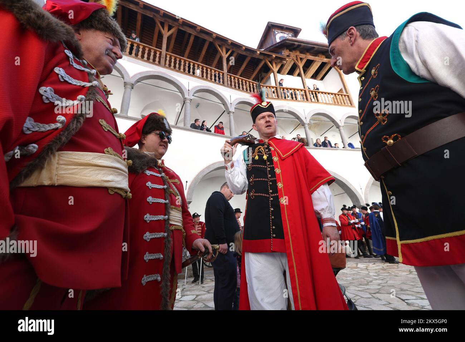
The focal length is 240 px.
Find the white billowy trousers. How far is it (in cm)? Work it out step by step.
Pixel: (268, 281)
Endpoints: (261, 253), (274, 309)
Size in the image = sqrt((274 - 261)^2 + (309 - 253)^2) = 57 px
Actual size ≈ 36.7 cm
Distance = focal length * actual size / size in the image = 240 * 36.7 / 57 = 154.5 cm
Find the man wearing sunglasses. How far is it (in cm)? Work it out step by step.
Pixel: (152, 224)
Endpoints: (147, 309), (159, 111)
Size in the image = sqrt((159 - 147)^2 + (309 - 111)^2) = 198 px
Actual size ≈ 125.5 cm
Distance = focal length * actual size / size in the image = 240 * 125.5 / 198 = 152.1 cm
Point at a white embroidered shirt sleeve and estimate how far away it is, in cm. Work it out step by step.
Pixel: (237, 176)
Endpoints: (236, 194), (238, 151)
Size in the image = sqrt((238 - 236)^2 + (194 - 151)^2) = 43 px
Actual size ≈ 35.1 cm
Distance = focal length * actual size / size in the image = 240 * 35.1 / 43 = 195.9 cm
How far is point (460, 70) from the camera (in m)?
1.031
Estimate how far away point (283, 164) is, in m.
1.765
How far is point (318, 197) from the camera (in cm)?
171.5
